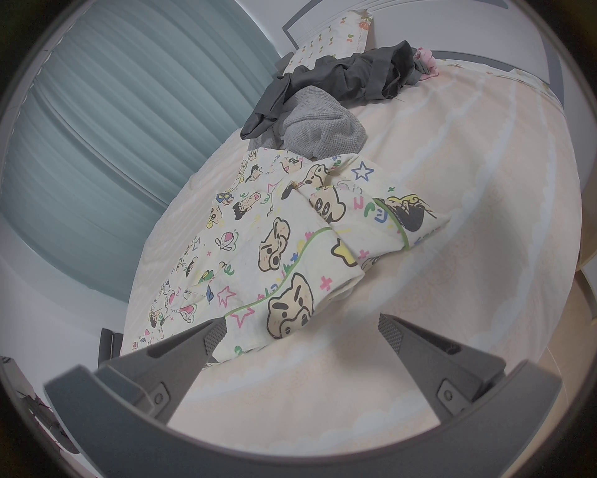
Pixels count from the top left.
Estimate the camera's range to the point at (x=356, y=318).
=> 10.8 cm from the camera.
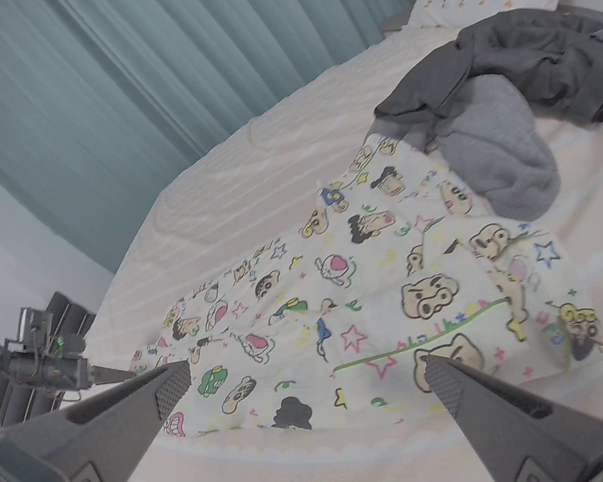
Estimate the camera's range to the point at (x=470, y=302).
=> 16.1 cm from the camera.
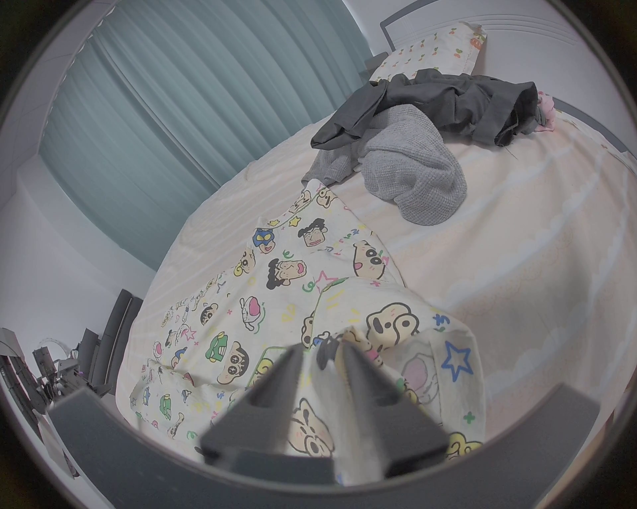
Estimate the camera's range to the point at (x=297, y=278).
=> 20.6 cm from the camera.
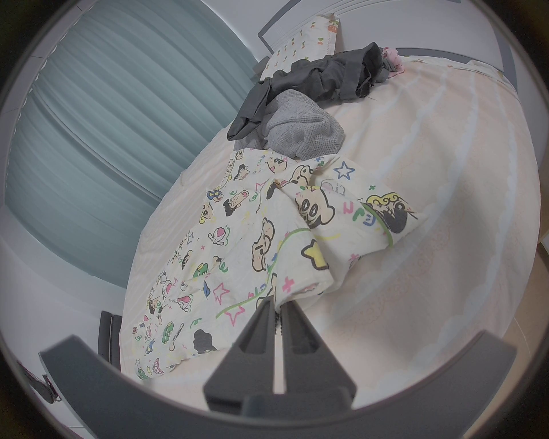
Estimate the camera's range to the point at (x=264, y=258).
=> 12.9 cm from the camera.
